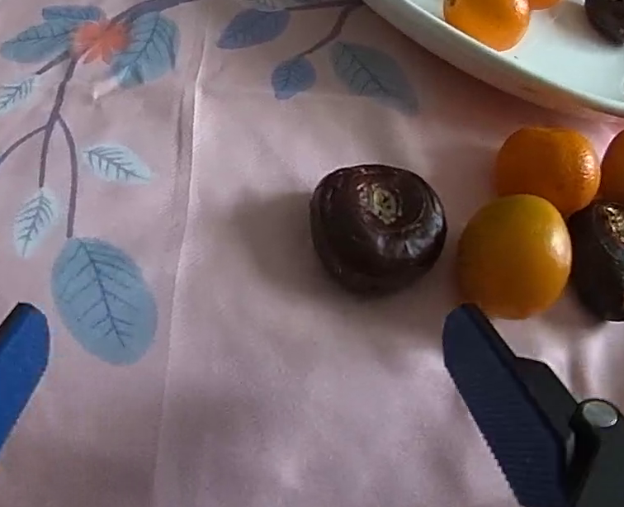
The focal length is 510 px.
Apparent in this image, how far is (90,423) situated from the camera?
120mm

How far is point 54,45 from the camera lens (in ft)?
0.565

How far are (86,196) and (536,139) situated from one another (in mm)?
147

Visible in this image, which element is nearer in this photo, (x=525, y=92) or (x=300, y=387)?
(x=300, y=387)

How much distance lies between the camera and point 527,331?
15.4 centimetres

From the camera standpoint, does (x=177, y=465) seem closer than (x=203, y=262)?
Yes

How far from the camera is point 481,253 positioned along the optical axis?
0.138m

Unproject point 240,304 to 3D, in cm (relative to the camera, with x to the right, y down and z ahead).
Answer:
(-2.0, 1.5, 14.2)

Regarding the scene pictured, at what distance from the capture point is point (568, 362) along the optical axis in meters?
0.151

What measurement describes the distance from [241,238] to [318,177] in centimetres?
3.4

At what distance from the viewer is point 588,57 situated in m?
0.216

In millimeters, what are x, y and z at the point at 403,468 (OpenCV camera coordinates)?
(26, 60, 130)

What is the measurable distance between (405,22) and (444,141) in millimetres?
46

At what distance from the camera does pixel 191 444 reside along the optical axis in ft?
0.405

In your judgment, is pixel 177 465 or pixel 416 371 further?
pixel 416 371

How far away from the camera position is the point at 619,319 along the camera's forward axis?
0.151 metres

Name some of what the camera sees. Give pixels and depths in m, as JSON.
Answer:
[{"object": "white plate", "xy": [409, 4], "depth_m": 0.161}, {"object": "tablecloth", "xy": [162, 425], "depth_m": 0.124}]

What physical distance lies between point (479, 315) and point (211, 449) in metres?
0.074
